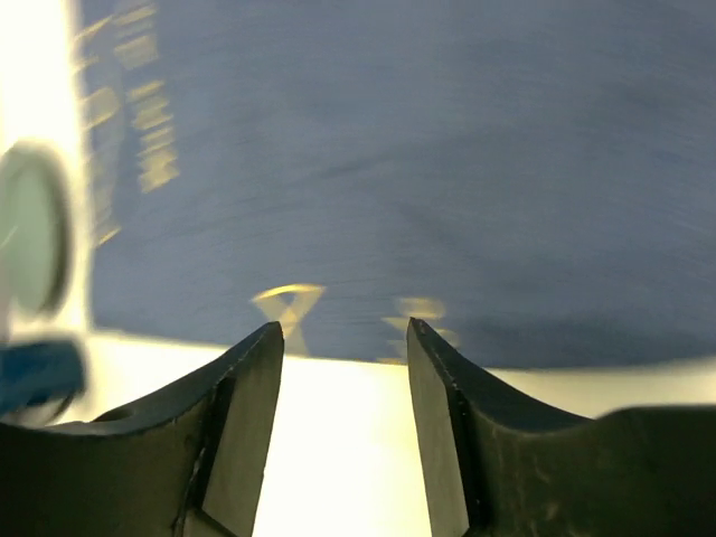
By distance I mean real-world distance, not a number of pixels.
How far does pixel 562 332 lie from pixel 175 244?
305mm

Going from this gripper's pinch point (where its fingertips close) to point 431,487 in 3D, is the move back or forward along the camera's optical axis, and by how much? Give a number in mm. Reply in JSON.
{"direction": "back", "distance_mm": 46}

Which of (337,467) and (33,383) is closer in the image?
(337,467)

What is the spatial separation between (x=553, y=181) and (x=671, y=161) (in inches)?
1.65

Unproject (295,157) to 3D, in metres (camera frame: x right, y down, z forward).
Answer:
(-0.040, -0.072, 0.277)

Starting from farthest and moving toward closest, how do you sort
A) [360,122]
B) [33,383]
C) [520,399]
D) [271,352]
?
[33,383] → [360,122] → [271,352] → [520,399]

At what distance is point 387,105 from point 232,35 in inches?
5.61

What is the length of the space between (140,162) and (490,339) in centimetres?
33.8

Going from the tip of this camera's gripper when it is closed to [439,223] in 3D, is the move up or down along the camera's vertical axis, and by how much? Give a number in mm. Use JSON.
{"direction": "up", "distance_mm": 44}

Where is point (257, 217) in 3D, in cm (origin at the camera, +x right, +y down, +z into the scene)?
(-7.0, -3.7, 30.3)

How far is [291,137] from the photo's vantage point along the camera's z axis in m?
0.277

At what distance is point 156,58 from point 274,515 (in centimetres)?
36.6

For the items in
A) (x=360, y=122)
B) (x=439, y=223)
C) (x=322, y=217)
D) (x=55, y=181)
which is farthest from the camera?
(x=55, y=181)

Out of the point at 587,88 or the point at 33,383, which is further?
the point at 33,383

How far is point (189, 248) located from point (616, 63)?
12.13 inches

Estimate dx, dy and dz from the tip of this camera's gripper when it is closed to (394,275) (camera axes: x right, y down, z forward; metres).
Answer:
(0.024, -0.017, 0.091)

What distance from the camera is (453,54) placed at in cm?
21.0

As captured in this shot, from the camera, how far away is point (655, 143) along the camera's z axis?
16.3 centimetres

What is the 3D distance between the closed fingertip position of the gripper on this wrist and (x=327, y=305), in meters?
0.123

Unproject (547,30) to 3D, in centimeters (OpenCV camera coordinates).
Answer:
(7.9, -10.1, 18.4)

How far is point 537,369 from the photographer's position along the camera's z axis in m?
0.197

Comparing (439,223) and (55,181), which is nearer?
(439,223)

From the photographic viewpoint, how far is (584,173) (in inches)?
7.03

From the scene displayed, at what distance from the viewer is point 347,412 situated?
27.0cm

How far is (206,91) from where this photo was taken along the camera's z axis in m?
0.321

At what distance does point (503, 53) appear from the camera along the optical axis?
0.196 metres

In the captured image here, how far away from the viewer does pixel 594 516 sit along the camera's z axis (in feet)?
0.123
